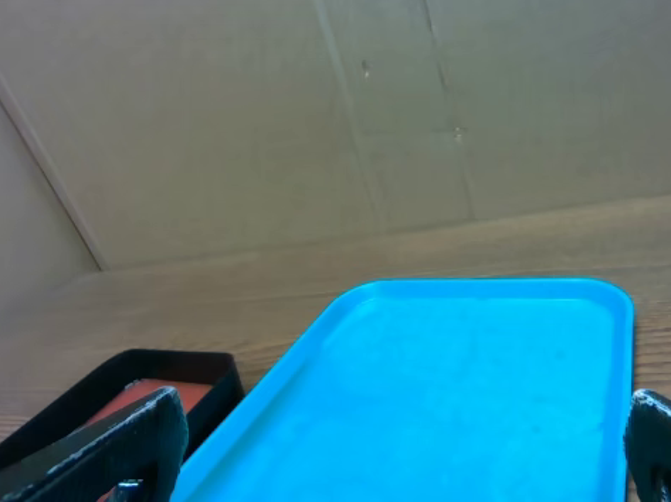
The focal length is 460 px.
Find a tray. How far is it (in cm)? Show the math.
Pixel: (446, 393)
Edges: (252, 390), (629, 389)
Size in the image = √((629 − 252)² + (390 − 389)²) = 377 px
Actual size ≈ 30.2 cm
Depth = focal length × actual size / size in the image = 460 × 30.2 / 377 = 36.8 cm
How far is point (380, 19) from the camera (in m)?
0.558
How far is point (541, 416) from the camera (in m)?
0.310
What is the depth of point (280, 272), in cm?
67.4
